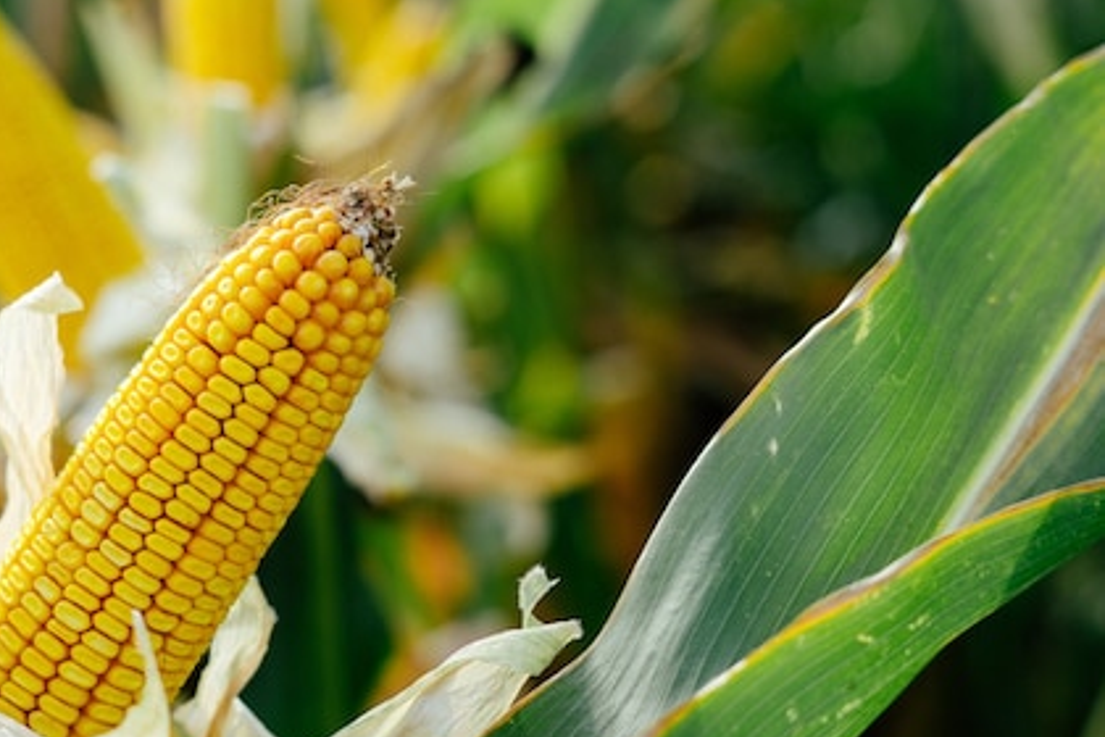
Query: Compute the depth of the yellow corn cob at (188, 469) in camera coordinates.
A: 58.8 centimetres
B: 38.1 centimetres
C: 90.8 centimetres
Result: A: 58.8 centimetres
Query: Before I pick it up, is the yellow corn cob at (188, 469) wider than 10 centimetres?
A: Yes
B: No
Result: B: No
